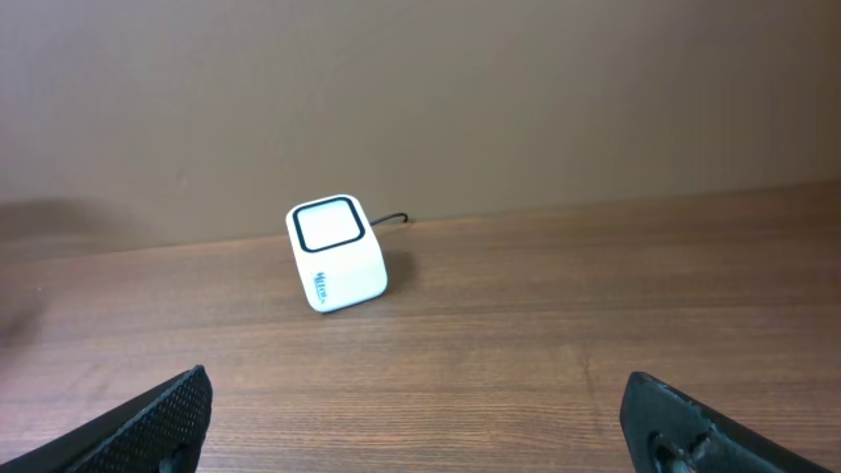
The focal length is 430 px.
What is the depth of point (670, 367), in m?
0.321
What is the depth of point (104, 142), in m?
0.636
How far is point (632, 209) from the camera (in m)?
0.566
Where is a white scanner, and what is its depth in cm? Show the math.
Pixel: (337, 251)
Edges: (296, 263), (376, 239)
Apparent span = √((376 - 296)² + (263 - 239)²) = 84 px
Real span ≈ 9.0 cm
Depth = focal length · real span / apparent span = 430 · 9.0 / 84 = 46.1 cm
